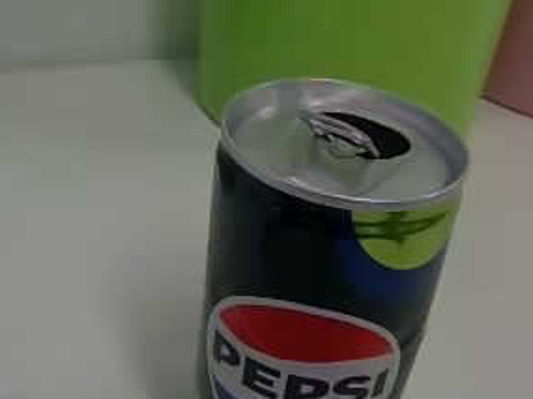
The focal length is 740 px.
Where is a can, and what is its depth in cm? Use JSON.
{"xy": [328, 244], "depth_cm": 13.7}
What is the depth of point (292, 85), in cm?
16.8
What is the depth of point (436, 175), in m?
0.147
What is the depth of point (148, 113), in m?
0.375
